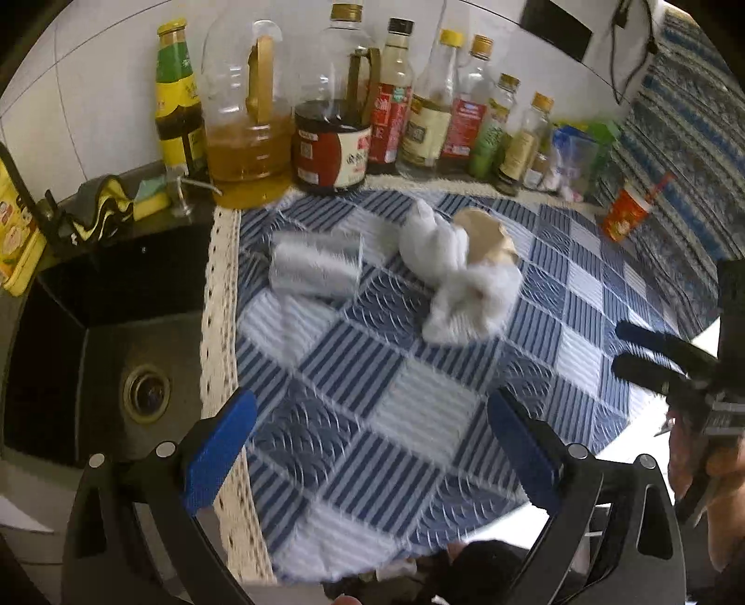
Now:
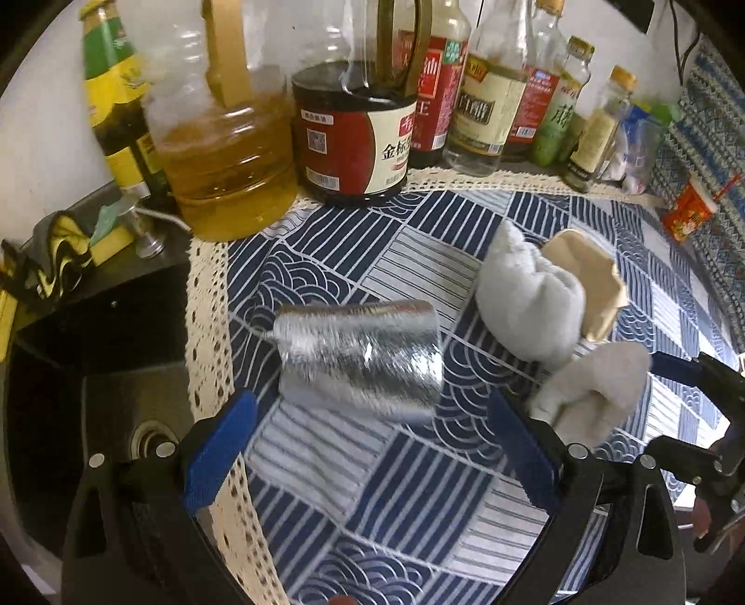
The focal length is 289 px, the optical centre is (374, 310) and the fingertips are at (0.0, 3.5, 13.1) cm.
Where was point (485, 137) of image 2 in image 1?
[422, 152]
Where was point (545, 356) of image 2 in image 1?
[440, 274]
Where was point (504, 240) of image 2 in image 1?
[415, 208]
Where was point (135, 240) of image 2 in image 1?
[171, 204]
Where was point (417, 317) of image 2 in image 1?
[351, 241]
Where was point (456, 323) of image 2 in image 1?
[384, 261]
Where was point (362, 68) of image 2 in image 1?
[337, 105]
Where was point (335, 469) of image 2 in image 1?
[295, 333]
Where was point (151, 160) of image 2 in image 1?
[194, 149]
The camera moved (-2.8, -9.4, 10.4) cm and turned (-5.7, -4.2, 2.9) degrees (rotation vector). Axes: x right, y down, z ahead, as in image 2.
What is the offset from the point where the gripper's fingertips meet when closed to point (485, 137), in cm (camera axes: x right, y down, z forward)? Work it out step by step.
In image 1: (422, 152)
Lens distortion: too large to triangulate
Depth by eye ≈ 23.2 cm
Right of the camera ≈ 11.1 cm
Down from the camera ≈ -17.2 cm
Offset = (right, down, depth) - fingertips = (11.1, -17.2, 23.2) - (0.0, 3.5, 13.1) = (11.1, -20.7, 10.1) cm
Between the fingers? no
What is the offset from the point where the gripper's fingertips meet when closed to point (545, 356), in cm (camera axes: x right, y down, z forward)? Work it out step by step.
In image 1: (440, 274)
Lens distortion: large, but it mostly cancels out here
Without the rotation = (440, 274) rotated by (5.7, 4.2, -2.9) degrees = (461, 239)
Shift in y = 239 - 356 = -117 px
Pixels from centre = 239 - 310 = -71 px
Depth = (focal length · move down - pixels from centre · move ahead) / shift = (289 · (-9.4) - (-71) · 10.4) / (-117) = (-2716.6 - (-738.4)) / (-117) = -1978.2 / (-117) = 16.9 cm
Right of the camera ≈ 11.6 cm
Down from the camera ≈ 3.1 cm
Offset = (right, down, depth) - fingertips = (11.6, 3.1, 16.9) - (0.0, 3.5, 13.1) = (11.6, -0.4, 3.8) cm
Between the fingers? no
